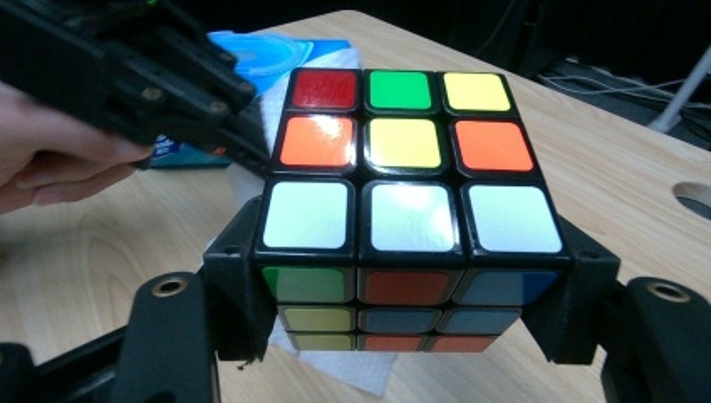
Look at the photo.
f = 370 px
| the color cube width estimate | 6 cm |
